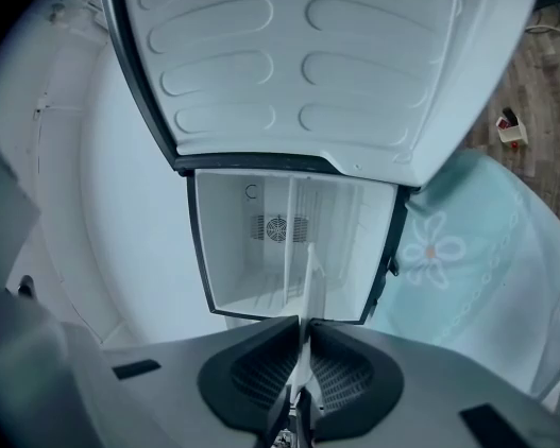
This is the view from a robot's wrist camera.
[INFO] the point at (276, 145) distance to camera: 8 in
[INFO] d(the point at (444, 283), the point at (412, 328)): 5 in
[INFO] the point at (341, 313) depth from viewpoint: 15 in
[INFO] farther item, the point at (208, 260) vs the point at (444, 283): The point at (208, 260)
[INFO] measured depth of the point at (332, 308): 16 in
